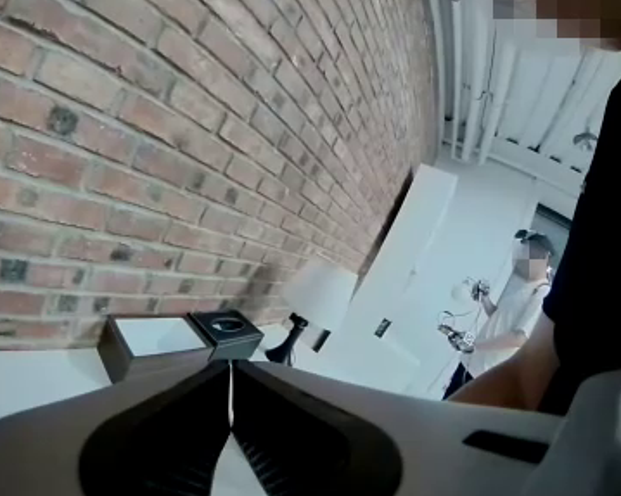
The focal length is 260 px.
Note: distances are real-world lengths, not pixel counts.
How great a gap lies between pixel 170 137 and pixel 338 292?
1.989 feet

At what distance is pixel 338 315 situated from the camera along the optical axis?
2.582ft

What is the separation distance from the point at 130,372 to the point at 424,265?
2.748 m

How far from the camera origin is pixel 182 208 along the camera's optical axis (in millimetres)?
453

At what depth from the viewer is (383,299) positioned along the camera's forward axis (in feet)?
5.936

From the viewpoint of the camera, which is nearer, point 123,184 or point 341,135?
point 123,184

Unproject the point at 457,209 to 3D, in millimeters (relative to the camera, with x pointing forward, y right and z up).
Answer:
(2682, 1522, 363)

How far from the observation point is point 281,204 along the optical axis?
0.733m

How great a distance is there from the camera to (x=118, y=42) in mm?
223

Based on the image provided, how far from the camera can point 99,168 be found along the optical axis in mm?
284

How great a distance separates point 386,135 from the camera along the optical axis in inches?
47.91

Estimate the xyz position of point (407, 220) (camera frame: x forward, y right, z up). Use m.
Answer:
(1.820, 0.661, 0.180)

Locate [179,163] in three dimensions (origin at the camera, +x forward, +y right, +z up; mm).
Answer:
(401, -225, 151)

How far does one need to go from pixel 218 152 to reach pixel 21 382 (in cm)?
55.6

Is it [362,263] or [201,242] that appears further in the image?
[362,263]

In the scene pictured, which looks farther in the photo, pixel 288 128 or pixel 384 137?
pixel 384 137

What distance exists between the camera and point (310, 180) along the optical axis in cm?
81.0

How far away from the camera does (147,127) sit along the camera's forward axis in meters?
0.321

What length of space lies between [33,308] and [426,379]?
2996 mm

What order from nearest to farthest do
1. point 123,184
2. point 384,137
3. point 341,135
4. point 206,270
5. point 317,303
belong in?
point 123,184
point 206,270
point 317,303
point 341,135
point 384,137

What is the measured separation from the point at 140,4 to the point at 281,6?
1.014 ft

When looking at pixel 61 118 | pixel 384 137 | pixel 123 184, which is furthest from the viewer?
pixel 384 137

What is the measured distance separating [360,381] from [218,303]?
147.4 centimetres
